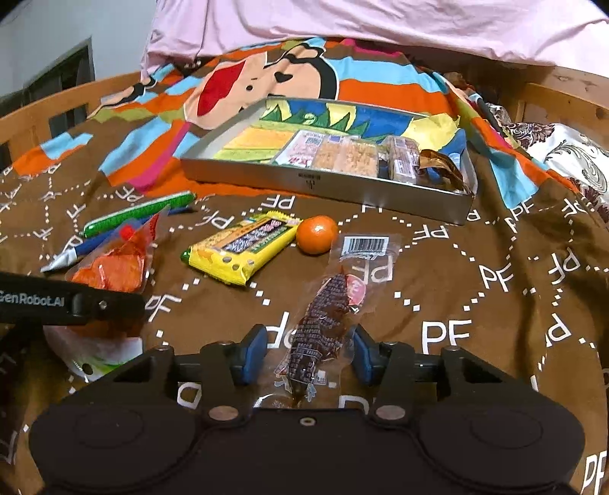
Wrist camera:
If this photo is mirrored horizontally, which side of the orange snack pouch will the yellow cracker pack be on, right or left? left
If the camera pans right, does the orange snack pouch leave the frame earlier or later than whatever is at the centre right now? earlier
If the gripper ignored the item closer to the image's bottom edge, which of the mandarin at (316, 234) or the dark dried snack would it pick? the mandarin
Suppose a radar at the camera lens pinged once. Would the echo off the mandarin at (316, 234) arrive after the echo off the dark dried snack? yes
